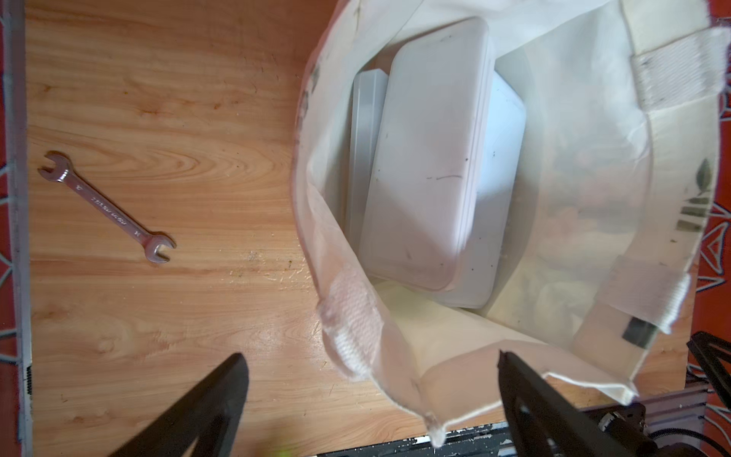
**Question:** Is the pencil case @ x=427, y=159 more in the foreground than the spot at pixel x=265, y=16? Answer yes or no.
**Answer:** Yes.

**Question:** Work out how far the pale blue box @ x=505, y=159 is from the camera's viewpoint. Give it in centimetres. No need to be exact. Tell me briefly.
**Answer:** The camera is separated from the pale blue box @ x=505, y=159 by 26 centimetres.

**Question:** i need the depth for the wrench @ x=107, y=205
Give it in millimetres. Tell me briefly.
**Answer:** The wrench @ x=107, y=205 lies at roughly 283 millimetres from the camera.

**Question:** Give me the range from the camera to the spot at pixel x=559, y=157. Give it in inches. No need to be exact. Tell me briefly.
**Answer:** The spot at pixel x=559, y=157 lies at roughly 10 inches from the camera.

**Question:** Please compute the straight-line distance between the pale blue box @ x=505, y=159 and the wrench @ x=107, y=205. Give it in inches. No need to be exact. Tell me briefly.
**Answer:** A string stretched from the pale blue box @ x=505, y=159 to the wrench @ x=107, y=205 would measure 17 inches.

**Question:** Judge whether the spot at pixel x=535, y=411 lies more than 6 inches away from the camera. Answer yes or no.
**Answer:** No.

